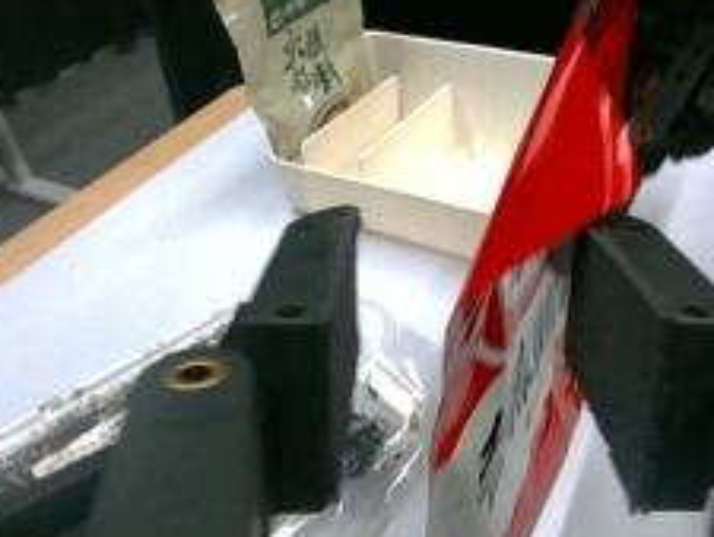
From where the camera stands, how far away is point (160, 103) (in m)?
2.291

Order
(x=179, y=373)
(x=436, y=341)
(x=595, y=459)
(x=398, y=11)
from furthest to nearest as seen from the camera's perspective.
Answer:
(x=398, y=11) > (x=436, y=341) > (x=595, y=459) > (x=179, y=373)

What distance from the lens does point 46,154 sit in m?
2.095

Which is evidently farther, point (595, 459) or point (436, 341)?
point (436, 341)

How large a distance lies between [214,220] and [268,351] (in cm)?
47.4

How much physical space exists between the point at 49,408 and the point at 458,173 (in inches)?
13.00

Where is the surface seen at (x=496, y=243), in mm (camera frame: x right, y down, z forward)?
(21, -4, 103)

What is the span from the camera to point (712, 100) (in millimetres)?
202

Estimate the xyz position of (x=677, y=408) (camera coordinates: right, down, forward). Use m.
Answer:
(0.038, 0.017, 0.078)

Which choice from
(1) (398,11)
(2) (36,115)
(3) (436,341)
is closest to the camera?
(3) (436,341)

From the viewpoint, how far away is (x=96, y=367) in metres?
0.432

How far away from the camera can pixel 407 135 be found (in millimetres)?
521

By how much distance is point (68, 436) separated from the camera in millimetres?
372

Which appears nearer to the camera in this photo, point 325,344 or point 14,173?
point 325,344

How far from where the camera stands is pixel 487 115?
0.539 metres

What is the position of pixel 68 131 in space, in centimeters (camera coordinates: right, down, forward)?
(-86.8, -41.2, 219.5)

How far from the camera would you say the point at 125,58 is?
261.6 centimetres

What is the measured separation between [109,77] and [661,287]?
8.687 ft

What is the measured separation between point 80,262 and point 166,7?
3.760 ft

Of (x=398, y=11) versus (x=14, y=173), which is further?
(x=14, y=173)

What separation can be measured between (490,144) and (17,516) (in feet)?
1.689

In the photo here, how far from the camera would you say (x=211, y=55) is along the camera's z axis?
5.222 ft

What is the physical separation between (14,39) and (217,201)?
211.5cm
